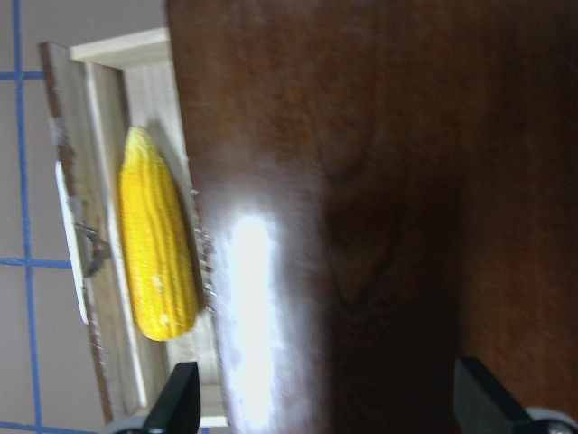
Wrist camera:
Which direction and how far sideways to align the fingertips with the drawer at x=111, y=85? Report lengths in inches.
6.7 in left.
how far the corn from gripper fingers
Report lengths in inches.
8.7 in.
In the robot's wrist image, does the tool tip move up or down to aim at the drawer?
Up.
fingertips to the drawer, forward component along the gripper's pointing direction only? Report lengths in inches.
8.6 in.
